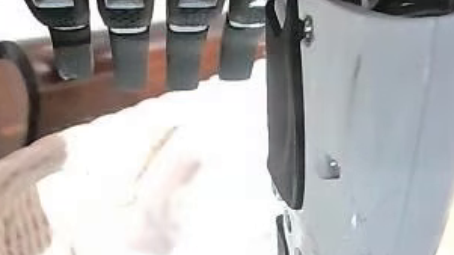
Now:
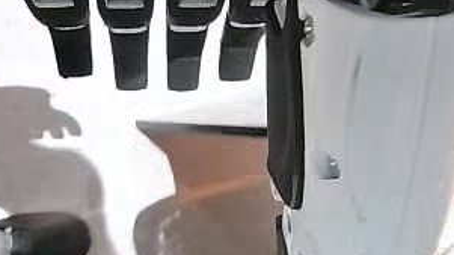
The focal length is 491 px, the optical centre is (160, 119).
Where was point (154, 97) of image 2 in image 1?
out of view
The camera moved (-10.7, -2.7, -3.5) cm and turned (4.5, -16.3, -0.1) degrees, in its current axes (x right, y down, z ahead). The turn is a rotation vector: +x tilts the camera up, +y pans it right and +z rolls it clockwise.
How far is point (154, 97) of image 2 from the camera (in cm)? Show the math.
Match in image 1: out of view, so can't triangulate
Depth by eye ≈ 62.4 cm
